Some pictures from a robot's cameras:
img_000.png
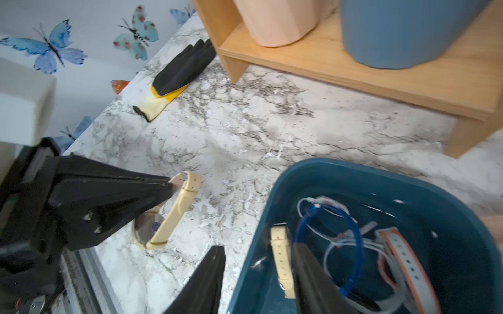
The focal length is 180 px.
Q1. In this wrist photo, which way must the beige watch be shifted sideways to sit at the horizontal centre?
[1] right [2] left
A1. 1

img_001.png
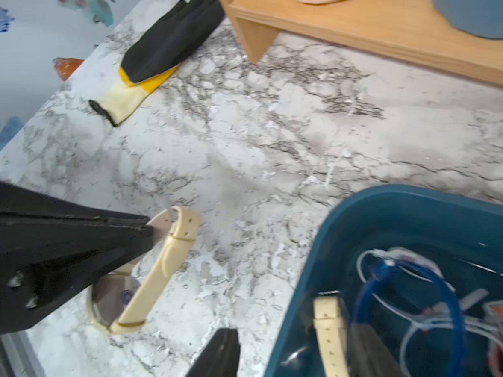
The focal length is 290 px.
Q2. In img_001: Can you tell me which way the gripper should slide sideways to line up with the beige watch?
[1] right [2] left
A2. 2

